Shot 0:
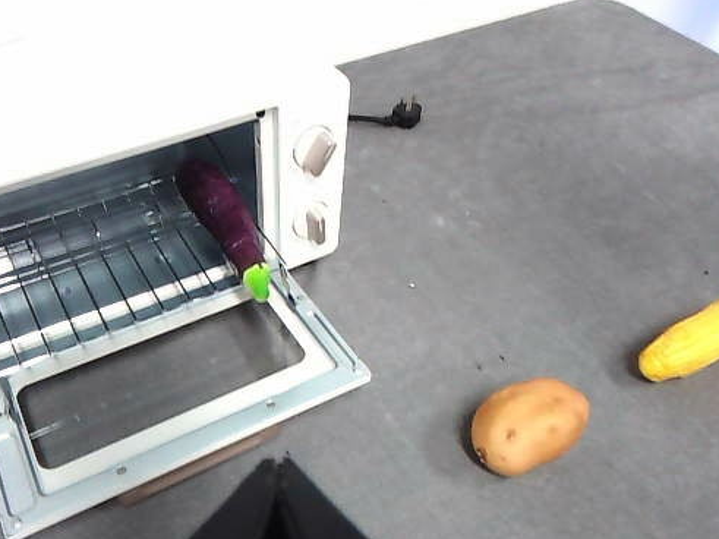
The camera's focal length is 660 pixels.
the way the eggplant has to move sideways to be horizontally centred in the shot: right.
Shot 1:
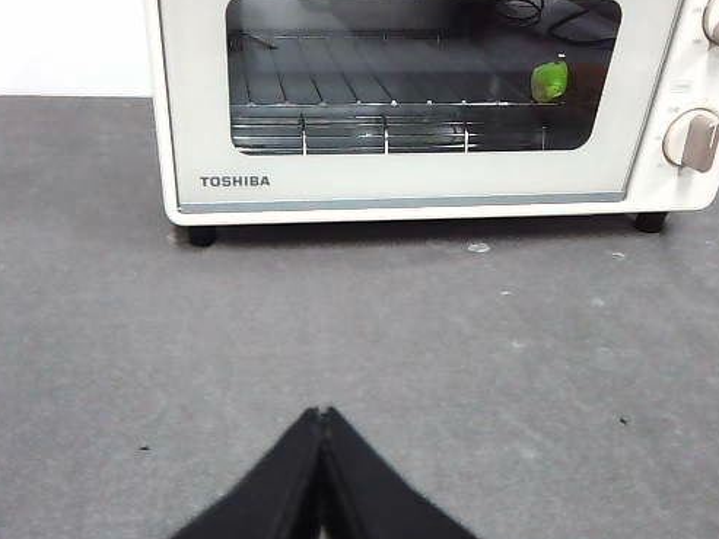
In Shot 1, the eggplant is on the right.
